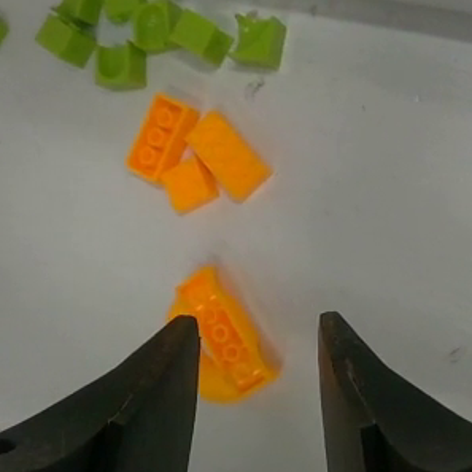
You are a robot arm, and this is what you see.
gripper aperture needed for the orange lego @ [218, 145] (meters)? 0.017 metres.
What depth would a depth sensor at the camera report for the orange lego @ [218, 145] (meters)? 0.231 metres.
